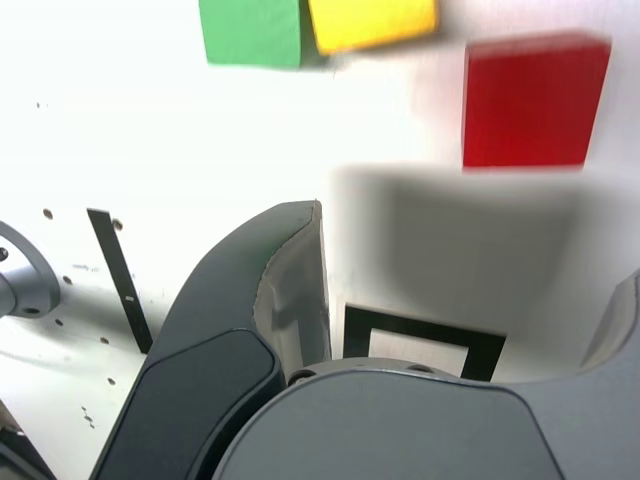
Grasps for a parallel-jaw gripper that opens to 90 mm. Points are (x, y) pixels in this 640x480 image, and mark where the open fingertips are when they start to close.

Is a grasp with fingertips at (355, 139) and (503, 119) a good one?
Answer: No

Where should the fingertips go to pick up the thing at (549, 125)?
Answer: [[435, 99], [611, 87]]

